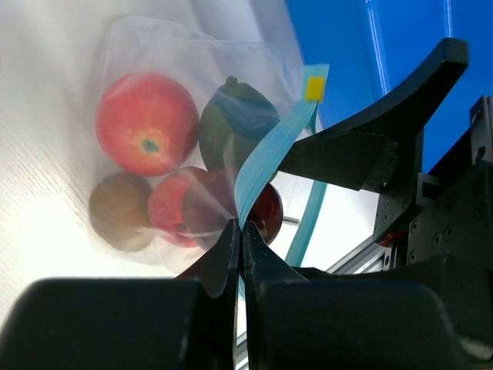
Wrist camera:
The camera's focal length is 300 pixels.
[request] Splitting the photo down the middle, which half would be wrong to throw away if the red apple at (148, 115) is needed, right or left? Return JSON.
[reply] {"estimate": "left"}
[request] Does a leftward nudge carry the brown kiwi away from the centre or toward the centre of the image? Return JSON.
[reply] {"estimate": "away from the centre"}
